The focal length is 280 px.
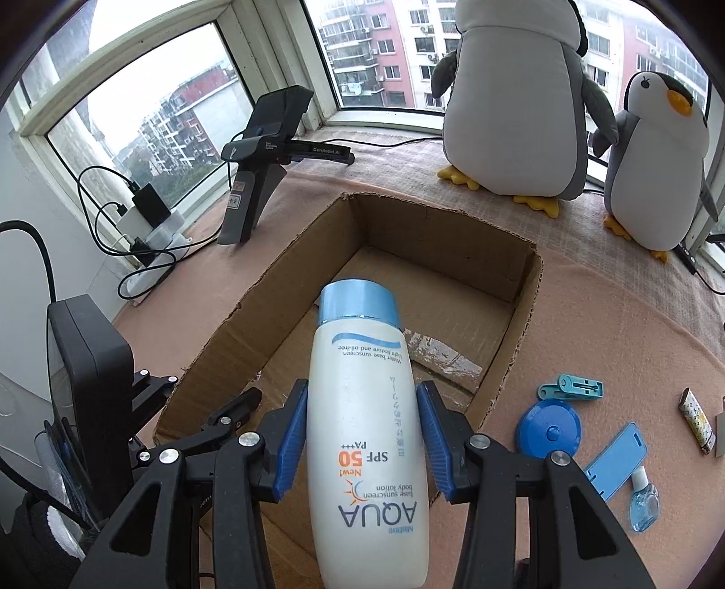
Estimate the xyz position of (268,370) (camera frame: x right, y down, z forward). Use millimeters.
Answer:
(-80, 47, 224)

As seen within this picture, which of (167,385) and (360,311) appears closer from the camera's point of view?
(360,311)

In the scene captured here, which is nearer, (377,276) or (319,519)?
(319,519)

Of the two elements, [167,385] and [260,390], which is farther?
[260,390]

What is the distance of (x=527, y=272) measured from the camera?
0.170 metres

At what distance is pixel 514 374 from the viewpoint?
7.10 inches

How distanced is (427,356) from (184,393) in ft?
0.597

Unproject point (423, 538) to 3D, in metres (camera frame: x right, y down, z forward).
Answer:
(0.021, 0.078, 0.073)

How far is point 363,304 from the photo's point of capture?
129 mm

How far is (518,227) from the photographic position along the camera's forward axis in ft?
0.813

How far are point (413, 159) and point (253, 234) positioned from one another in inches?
9.55

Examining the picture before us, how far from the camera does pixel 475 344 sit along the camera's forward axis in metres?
0.193

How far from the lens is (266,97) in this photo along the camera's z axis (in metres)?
0.277

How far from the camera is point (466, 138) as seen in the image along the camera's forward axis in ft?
0.807

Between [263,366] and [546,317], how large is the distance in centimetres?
24.1

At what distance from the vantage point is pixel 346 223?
0.238 metres

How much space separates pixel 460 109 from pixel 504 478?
31.8cm
